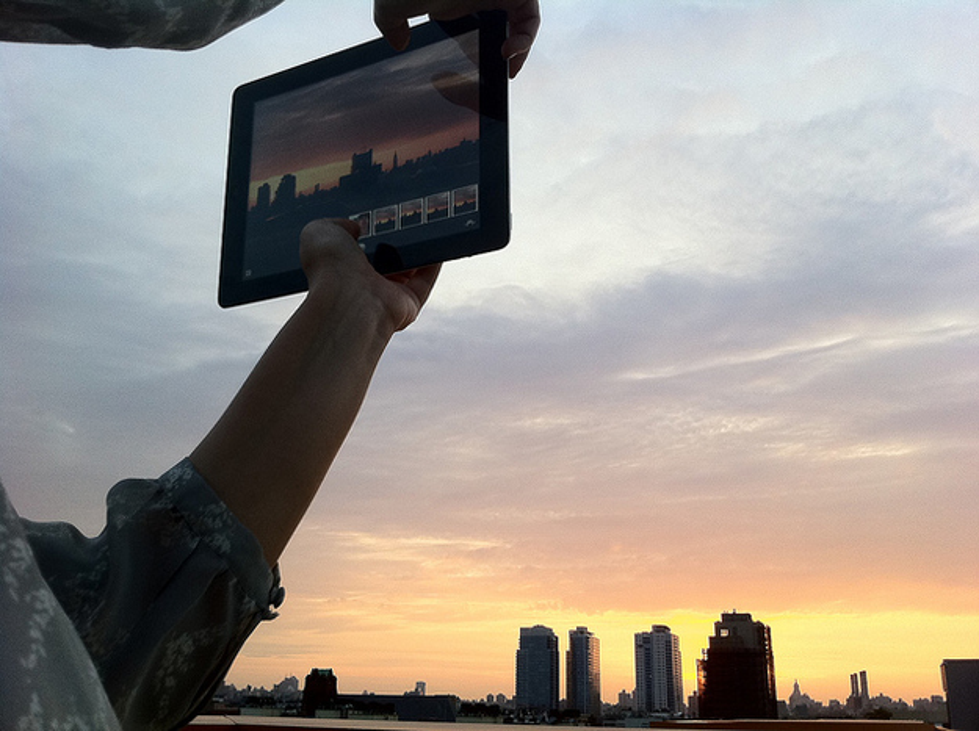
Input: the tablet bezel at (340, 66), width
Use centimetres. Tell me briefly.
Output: The tablet bezel at (340, 66): about 25.0 cm.
